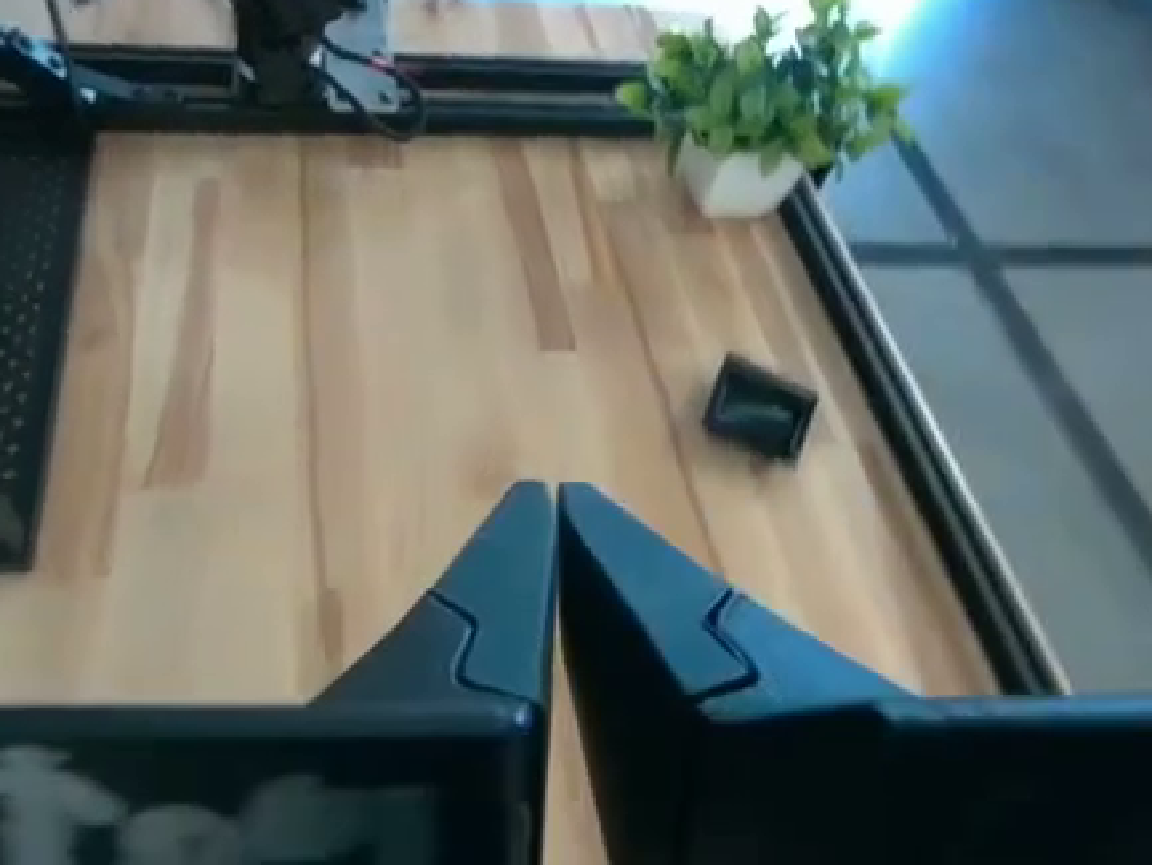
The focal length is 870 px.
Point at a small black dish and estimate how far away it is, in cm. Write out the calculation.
Location: (756, 416)
Endpoints: (713, 389), (808, 433)
Span in pixels = √((808 − 713)² + (433 − 389)²) = 105 px
Real span ≈ 6.0 cm
Distance = focal length × real span / span in pixels = 870 × 6.0 / 105 = 49.7 cm
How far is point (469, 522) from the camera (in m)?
0.464
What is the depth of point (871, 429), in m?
0.539
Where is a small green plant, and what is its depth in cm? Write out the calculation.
Location: (770, 97)
Endpoints: (657, 132), (864, 63)
Span in pixels = √((864 − 657)² + (132 − 63)²) = 218 px
Real span ≈ 13.2 cm
Distance = focal length × real span / span in pixels = 870 × 13.2 / 218 = 52.7 cm
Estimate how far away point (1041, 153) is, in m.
2.243
